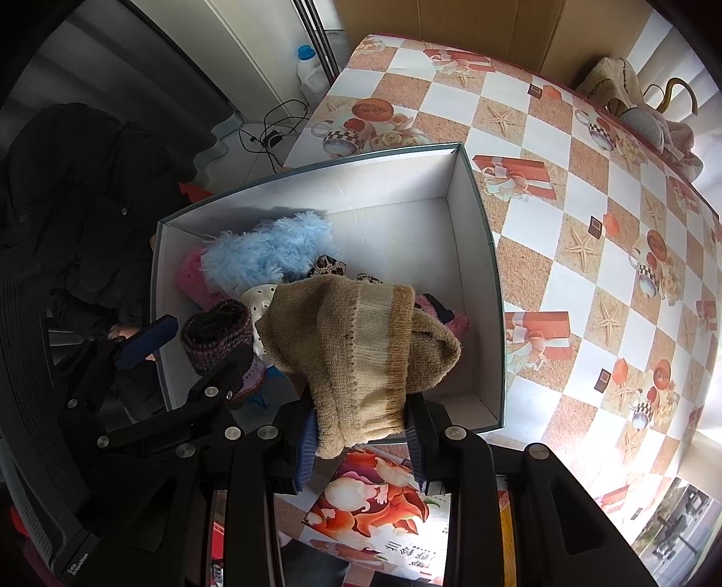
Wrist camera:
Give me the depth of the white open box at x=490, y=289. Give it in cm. 17.2 centimeters
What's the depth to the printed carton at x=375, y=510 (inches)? 7.7 inches
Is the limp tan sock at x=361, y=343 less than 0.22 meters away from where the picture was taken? yes
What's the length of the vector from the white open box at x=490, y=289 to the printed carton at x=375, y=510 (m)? 0.203 meters
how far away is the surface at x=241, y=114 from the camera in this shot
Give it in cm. 88.9 centimeters
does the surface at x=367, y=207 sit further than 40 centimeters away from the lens no
